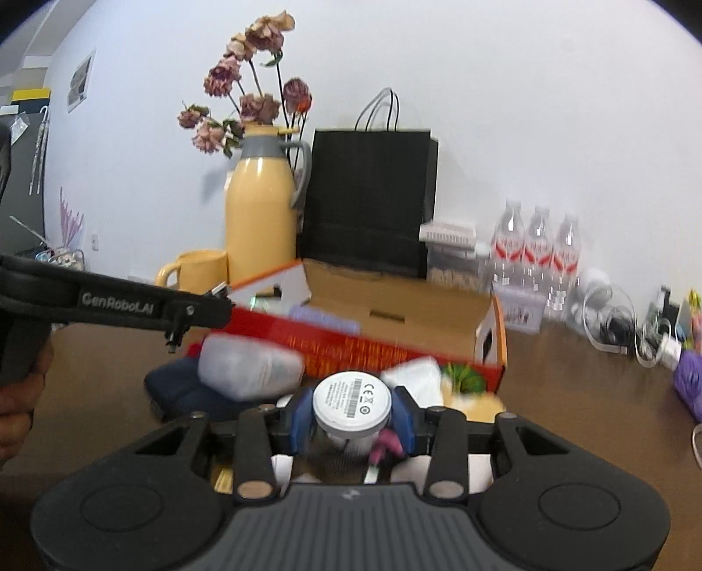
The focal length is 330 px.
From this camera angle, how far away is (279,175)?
20.98 inches

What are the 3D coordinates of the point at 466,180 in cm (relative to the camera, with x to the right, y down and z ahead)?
(23.7, -28.4, 61.1)

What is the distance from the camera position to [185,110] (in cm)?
59.9

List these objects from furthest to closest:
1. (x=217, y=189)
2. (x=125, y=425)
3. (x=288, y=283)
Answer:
(x=217, y=189), (x=288, y=283), (x=125, y=425)

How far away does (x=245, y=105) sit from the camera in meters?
0.511

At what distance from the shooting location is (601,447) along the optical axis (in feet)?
0.803

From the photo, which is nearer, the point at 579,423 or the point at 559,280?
the point at 579,423

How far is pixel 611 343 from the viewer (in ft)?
1.625

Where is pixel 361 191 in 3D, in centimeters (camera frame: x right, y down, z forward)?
(1.6, -24.1, 60.0)

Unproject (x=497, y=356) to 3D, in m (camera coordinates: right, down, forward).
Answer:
(0.137, 0.038, 0.287)

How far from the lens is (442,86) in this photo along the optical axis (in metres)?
0.555

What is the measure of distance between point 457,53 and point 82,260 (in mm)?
1912

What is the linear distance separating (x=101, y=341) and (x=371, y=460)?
408mm

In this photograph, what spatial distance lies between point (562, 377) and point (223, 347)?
0.421 m

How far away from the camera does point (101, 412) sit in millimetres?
241

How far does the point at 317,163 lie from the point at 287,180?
111 mm

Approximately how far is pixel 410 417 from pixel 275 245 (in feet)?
1.691

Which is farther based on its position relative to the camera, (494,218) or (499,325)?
(494,218)

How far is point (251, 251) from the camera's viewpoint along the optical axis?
55.2 cm

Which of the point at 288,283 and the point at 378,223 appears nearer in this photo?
the point at 288,283

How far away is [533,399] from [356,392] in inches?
11.99

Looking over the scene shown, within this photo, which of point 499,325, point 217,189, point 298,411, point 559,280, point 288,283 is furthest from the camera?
point 217,189

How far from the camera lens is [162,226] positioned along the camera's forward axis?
0.998 metres
